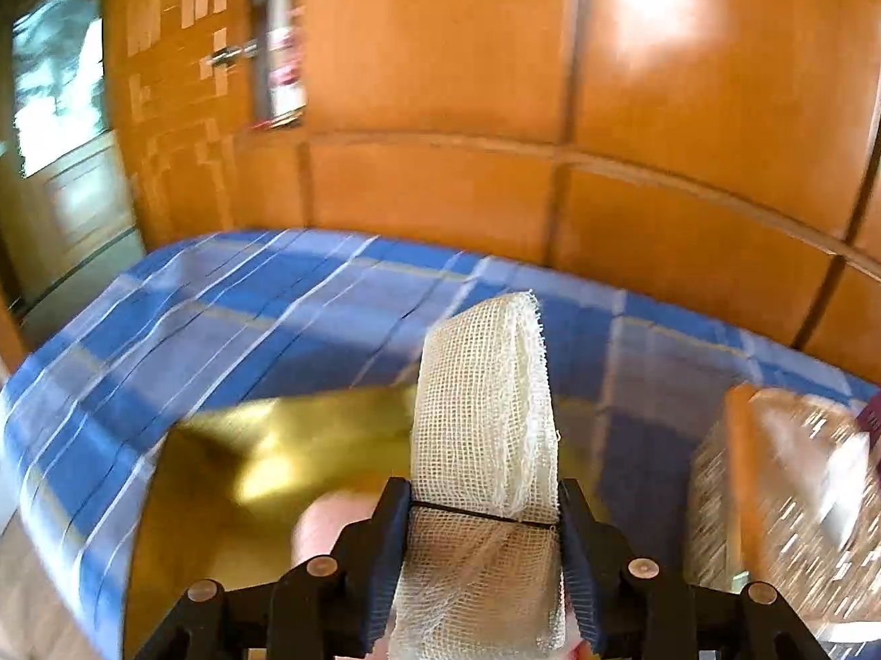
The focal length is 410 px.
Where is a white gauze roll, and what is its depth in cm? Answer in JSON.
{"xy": [477, 596], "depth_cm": 9.5}
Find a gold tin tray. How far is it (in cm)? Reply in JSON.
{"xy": [236, 475], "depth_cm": 27.1}
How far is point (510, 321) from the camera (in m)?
0.119
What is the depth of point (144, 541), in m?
0.178
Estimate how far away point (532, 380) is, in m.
0.113
